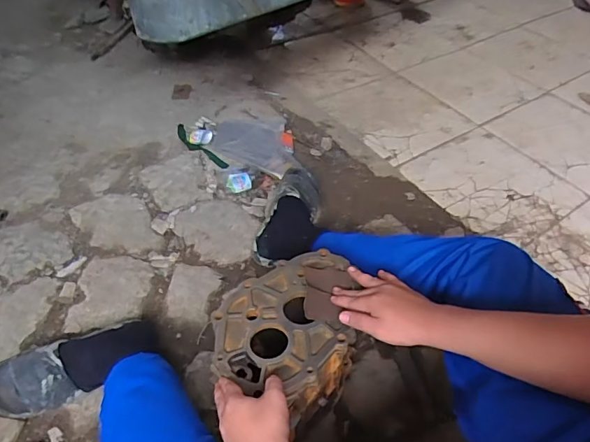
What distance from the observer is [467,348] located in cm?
56.2

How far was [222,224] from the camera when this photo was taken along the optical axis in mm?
1139

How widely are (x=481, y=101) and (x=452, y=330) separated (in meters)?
1.245

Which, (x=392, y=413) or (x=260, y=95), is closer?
(x=392, y=413)

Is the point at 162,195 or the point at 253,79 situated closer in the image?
the point at 162,195

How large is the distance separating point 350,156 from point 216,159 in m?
0.400

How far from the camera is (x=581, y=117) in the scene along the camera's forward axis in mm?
1545

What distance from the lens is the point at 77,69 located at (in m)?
1.487

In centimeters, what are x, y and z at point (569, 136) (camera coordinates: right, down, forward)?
(91.0, -28.0, 147.2)

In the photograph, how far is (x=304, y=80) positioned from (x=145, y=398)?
4.024 ft

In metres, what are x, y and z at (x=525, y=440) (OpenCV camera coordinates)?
(0.258, 0.246, 0.497)

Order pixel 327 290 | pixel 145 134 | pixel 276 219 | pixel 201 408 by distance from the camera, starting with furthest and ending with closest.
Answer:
pixel 145 134 > pixel 276 219 > pixel 201 408 > pixel 327 290

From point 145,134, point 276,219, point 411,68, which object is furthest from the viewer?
point 411,68

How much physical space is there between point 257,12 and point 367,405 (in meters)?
0.785

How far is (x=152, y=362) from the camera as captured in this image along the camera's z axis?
2.362 ft

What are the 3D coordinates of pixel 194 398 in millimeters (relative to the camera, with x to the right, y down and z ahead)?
(-190, 337, 843)

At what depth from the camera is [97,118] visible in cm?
133.0

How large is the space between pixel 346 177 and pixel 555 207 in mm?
587

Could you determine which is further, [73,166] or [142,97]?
[142,97]

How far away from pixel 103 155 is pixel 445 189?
98.3cm

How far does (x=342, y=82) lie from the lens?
1580 mm

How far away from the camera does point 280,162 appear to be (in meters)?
1.284

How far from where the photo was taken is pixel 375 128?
4.725 ft
